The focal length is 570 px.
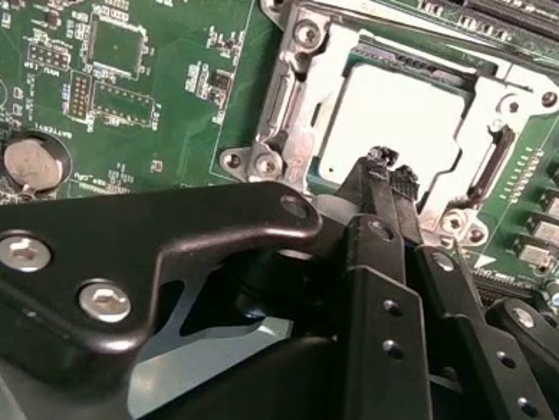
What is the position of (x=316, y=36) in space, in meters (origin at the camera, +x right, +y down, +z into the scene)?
(0.012, -0.053, 0.174)

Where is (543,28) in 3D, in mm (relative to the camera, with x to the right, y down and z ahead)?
(82, -56, 170)

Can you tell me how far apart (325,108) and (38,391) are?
0.134m

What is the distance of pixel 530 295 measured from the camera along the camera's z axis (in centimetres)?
21.9

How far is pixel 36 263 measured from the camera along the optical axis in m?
0.075

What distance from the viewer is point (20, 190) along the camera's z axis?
21.6 cm

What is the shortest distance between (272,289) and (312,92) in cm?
9.0

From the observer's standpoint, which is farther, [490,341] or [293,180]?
[293,180]

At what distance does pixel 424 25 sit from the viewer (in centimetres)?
17.3

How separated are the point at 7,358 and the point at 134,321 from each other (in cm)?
1.6

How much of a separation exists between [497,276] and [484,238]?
0.79 inches

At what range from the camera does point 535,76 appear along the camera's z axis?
0.177m

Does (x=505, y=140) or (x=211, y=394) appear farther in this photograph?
(x=505, y=140)

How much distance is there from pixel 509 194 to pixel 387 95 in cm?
6.1

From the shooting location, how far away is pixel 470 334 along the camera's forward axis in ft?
0.310

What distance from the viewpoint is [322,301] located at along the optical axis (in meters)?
0.110

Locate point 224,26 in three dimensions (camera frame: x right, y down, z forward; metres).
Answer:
(-0.017, -0.058, 0.183)

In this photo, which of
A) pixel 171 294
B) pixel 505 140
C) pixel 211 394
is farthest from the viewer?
pixel 505 140

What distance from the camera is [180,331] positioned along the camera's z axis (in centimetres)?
10.2

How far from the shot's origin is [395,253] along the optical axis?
11.4cm

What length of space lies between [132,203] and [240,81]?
0.106 m

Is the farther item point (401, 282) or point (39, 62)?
point (39, 62)

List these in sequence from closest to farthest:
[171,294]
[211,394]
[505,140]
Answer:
[211,394] < [171,294] < [505,140]
